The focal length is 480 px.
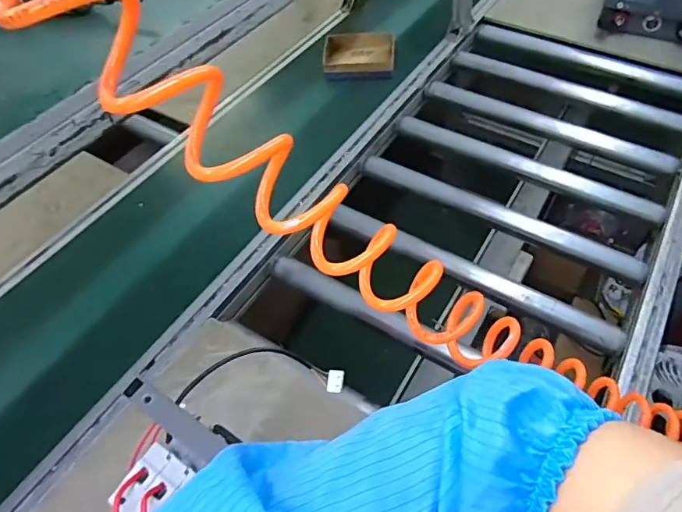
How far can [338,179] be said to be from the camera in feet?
3.193

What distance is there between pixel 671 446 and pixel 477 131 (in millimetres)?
1306

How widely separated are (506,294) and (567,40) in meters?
0.784

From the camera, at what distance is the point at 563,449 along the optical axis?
220 mm

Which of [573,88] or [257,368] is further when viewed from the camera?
[573,88]

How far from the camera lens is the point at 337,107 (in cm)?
114.3

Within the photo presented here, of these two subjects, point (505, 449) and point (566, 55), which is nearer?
point (505, 449)

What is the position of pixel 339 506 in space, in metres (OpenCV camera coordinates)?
(0.001, 0.122, 0.248)

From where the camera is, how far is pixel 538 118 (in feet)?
3.323

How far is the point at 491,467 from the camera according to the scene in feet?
0.716

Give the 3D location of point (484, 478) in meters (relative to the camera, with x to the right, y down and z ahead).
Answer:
(0.066, 0.100, 0.219)

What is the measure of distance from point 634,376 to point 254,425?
0.560m

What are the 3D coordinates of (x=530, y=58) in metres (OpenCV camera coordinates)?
(0.507, -0.530, 1.199)

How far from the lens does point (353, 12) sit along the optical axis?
1.296 metres

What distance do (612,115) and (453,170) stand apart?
1.585 feet

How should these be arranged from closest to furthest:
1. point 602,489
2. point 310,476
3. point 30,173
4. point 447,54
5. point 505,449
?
1. point 602,489
2. point 505,449
3. point 310,476
4. point 30,173
5. point 447,54

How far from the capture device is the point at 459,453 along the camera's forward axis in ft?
0.749

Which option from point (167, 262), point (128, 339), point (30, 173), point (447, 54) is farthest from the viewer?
point (447, 54)

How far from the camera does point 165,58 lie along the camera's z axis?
596 millimetres

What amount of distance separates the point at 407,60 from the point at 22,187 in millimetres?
853

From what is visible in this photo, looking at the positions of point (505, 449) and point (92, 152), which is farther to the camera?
point (92, 152)

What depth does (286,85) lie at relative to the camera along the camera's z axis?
1.118 meters

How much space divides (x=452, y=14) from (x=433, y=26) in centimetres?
6.2
